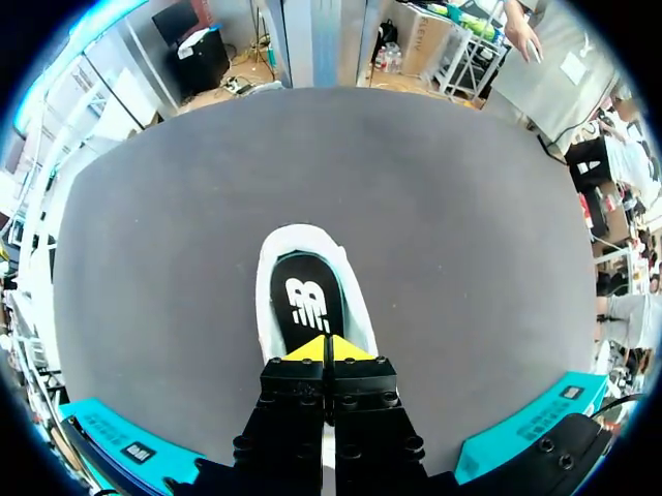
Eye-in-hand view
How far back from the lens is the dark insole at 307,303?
Roughly 17.0 cm.

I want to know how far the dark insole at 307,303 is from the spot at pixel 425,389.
Around 20.4 cm, point to point.

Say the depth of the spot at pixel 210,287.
About 25.1 cm.

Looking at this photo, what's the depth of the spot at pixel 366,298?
About 25.1 cm.

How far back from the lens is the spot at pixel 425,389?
It's 22.4 cm away.

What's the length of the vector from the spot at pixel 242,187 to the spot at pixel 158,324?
24.0 cm or so.

